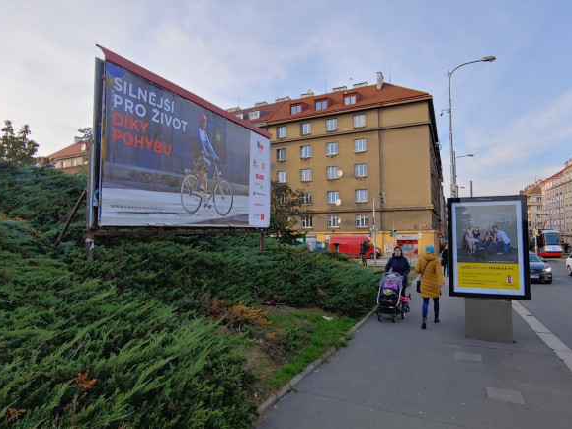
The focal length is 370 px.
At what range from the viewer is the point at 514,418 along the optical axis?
372cm

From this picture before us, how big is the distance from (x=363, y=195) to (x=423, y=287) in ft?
123

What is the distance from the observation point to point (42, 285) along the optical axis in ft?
13.9

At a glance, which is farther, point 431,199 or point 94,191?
point 431,199

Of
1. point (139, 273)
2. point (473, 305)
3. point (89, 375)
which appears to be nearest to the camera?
point (89, 375)

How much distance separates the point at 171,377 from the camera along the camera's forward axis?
3107mm

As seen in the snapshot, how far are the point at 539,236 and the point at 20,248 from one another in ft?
120

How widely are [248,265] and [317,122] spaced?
41.9 metres

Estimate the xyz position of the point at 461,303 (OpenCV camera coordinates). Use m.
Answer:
(5.25, 2.66, 10.88)

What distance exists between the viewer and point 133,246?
6349 mm

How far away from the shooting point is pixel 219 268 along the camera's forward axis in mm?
7035

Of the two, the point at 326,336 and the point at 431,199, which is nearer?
the point at 326,336

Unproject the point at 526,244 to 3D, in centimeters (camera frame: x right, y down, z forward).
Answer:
(449, 56, 678)

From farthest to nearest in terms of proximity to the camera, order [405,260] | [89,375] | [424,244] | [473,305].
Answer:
[424,244] → [405,260] → [473,305] → [89,375]

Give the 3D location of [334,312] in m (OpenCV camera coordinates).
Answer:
(1.07, 2.16, 8.12)

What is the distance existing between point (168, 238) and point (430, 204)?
1502 inches

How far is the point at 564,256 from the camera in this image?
4408 cm

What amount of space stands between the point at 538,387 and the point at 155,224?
240 inches

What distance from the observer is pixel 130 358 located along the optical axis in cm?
309

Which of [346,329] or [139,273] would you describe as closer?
[139,273]

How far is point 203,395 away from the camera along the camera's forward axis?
310 cm

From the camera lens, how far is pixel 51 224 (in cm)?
646

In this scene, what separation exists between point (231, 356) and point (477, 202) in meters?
5.74
